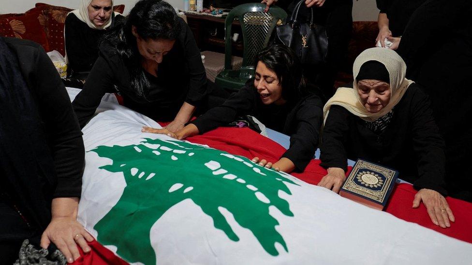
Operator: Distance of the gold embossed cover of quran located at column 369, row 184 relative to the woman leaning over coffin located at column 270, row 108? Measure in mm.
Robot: Roughly 681 mm in a straight line.
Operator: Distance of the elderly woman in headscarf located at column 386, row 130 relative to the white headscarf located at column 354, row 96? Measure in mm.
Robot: Roughly 183 mm in a straight line.
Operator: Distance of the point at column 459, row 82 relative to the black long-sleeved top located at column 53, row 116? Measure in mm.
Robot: Roughly 1547 mm in a straight line.
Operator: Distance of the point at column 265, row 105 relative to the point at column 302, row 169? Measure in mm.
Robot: Roughly 442 mm in a straight line.
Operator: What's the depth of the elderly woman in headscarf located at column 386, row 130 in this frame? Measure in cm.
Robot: Close to 181.7 cm.
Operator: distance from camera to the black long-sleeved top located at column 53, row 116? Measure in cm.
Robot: The depth is 136.2 cm.
